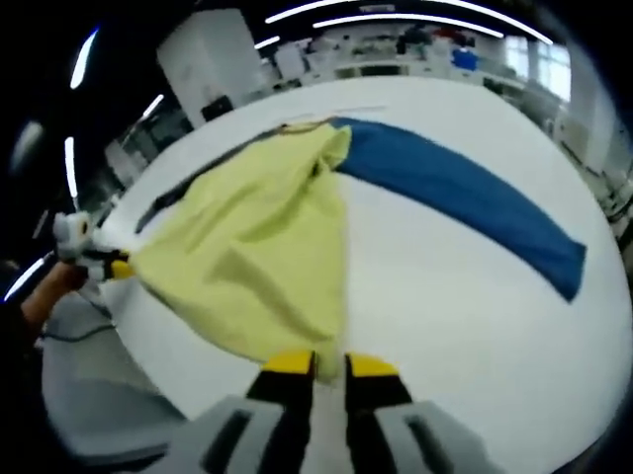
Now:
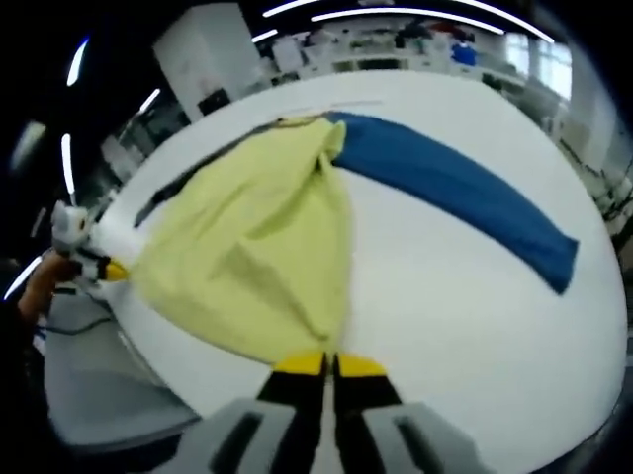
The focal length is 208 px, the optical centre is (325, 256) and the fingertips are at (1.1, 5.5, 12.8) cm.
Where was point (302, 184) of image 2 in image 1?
[299, 189]
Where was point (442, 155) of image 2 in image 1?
[450, 161]
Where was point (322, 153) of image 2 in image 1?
[321, 159]
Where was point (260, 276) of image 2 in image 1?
[255, 279]
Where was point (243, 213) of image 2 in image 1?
[239, 218]
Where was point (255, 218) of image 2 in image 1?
[250, 222]
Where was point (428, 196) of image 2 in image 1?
[433, 201]
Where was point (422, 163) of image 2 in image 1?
[429, 169]
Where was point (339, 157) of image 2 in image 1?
[343, 163]
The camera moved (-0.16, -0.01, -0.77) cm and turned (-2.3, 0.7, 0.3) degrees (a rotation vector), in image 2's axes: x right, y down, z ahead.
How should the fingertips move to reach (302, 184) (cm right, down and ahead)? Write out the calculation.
In image 1: (299, 189)
Lens distortion: small
Corrected for the turn = (299, 189) rotated by (2.3, -0.7, -0.3) degrees = (296, 180)
Disparity in x = 296 − 302 = -6 px, too small to triangulate
Estimated depth ≈ 20.9 cm
Right of the camera ≈ -2.4 cm
Down from the camera ≈ -7.6 cm
Offset = (right, down, depth) − fingertips = (-2.4, -7.6, 20.9) − (1.1, 5.5, 12.8) = (-3.5, -13.1, 8.1) cm
If I closed now, would that point be between the fingertips? no
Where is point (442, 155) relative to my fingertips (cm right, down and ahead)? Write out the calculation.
In image 1: (450, 161)
Lens distortion: too large to triangulate
Estimated depth ≈ 20.4 cm
Right of the camera ≈ 14.5 cm
Down from the camera ≈ -12.4 cm
Offset = (right, down, depth) − fingertips = (14.5, -12.4, 20.4) − (1.1, 5.5, 12.8) = (13.4, -17.9, 7.6) cm
If I closed now, would that point be between the fingertips? no
